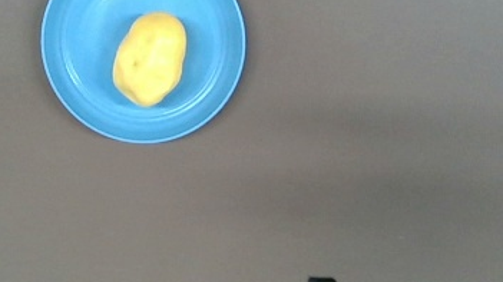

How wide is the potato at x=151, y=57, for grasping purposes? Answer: 2.6 inches.
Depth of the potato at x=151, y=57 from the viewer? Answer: 20.3 inches.
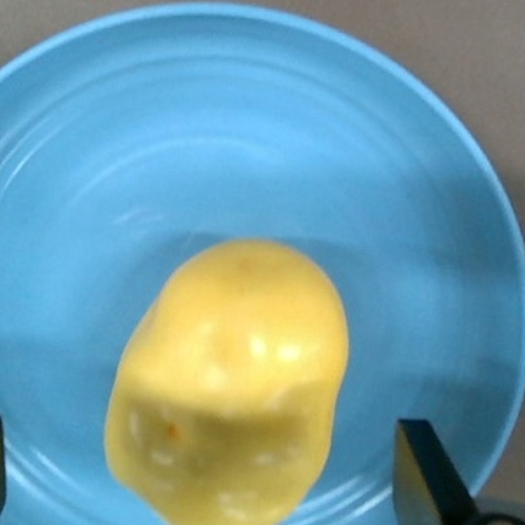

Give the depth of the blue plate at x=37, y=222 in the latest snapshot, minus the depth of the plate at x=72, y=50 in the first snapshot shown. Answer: -13.3 inches.
